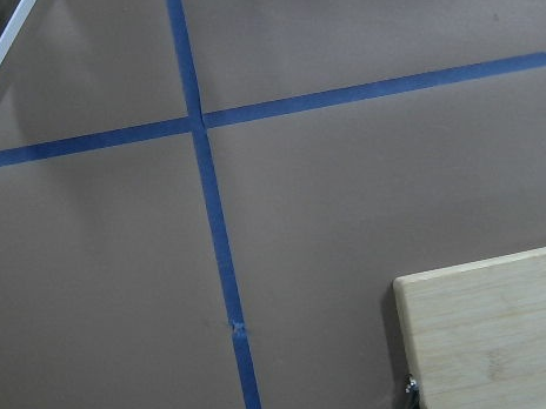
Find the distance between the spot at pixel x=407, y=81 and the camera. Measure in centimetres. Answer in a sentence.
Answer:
That's 37.0 cm.
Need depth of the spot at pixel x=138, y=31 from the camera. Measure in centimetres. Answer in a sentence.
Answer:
I'd estimate 35.1 cm.
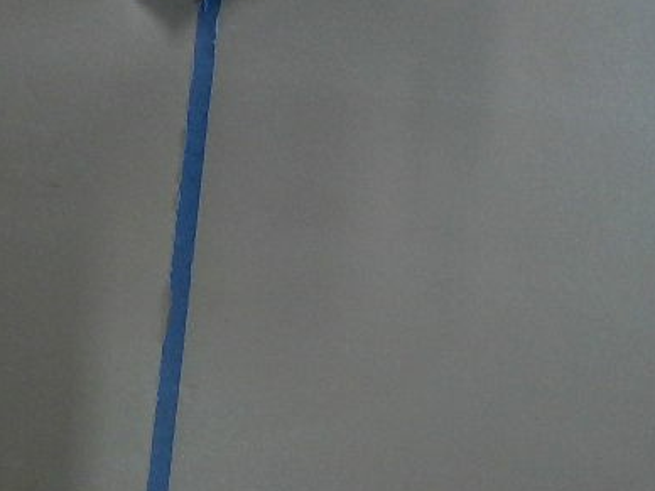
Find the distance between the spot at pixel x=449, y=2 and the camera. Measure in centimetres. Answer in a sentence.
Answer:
That's 36.8 cm.
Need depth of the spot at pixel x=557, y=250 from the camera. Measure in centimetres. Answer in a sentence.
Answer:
I'd estimate 38.8 cm.
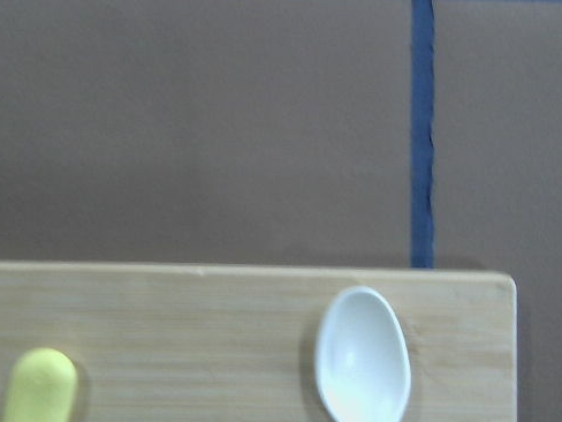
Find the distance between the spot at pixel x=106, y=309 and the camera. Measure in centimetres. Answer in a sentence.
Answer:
That's 19.8 cm.
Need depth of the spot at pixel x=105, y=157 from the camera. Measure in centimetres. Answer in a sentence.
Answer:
I'd estimate 22.0 cm.
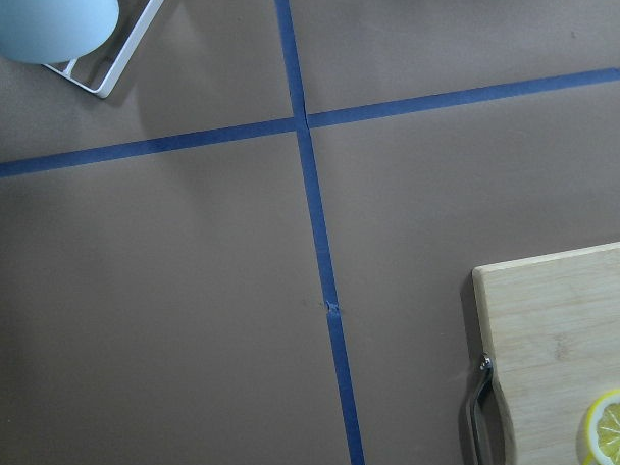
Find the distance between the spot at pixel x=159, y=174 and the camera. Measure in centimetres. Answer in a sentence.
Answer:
That's 33.8 cm.
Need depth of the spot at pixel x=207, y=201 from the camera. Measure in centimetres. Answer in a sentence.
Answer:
I'd estimate 34.0 cm.
